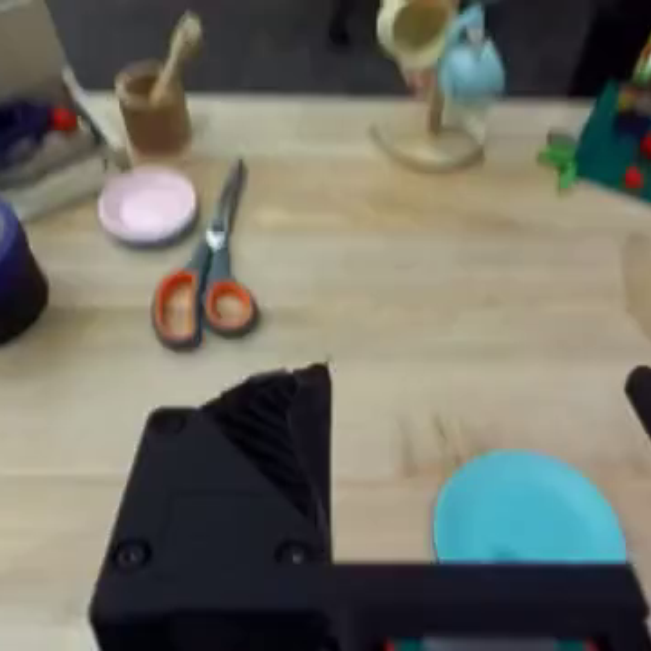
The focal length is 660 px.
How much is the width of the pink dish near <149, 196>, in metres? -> 0.079 m
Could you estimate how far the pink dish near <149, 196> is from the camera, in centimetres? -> 55.9 cm
